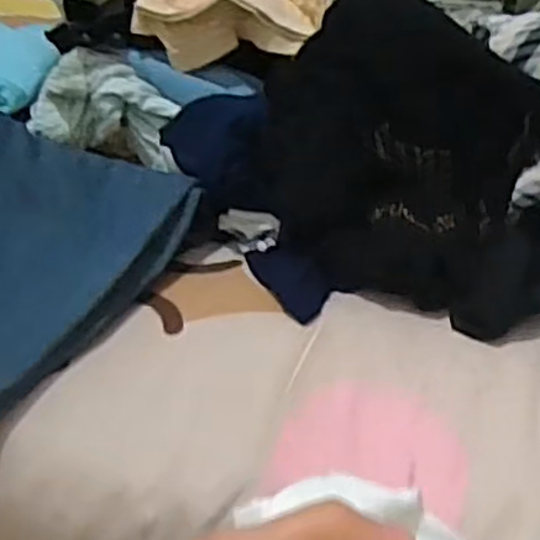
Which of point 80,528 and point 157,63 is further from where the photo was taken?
point 157,63

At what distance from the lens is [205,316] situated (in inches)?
22.04

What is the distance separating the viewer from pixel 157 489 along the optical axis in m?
0.466

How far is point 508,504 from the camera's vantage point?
41.4 cm

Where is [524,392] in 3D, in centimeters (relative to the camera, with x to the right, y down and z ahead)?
(15.9, 7.7, 47.1)

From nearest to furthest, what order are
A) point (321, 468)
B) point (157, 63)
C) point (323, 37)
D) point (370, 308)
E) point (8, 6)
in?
point (321, 468), point (370, 308), point (323, 37), point (157, 63), point (8, 6)

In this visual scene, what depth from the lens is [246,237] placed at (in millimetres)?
631

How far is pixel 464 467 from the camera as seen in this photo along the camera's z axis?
0.435 metres

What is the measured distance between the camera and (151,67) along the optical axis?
0.718 m

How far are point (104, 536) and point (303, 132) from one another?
324 mm

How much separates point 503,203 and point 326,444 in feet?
0.769

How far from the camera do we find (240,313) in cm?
55.7

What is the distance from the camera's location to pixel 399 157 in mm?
576

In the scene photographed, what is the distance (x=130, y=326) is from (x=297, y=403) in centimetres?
14.6

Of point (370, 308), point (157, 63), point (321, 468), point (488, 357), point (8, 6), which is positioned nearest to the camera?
point (321, 468)

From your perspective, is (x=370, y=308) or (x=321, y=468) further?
(x=370, y=308)

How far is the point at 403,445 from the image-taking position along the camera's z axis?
45.1cm

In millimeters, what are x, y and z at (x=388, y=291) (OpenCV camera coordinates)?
(86, 15, 557)

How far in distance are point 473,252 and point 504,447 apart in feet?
0.467

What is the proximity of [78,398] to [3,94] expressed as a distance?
0.394 metres

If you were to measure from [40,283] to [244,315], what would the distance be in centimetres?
14.9

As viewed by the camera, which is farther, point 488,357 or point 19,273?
point 19,273

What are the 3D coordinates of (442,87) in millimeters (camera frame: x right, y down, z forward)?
(128, -135, 569)
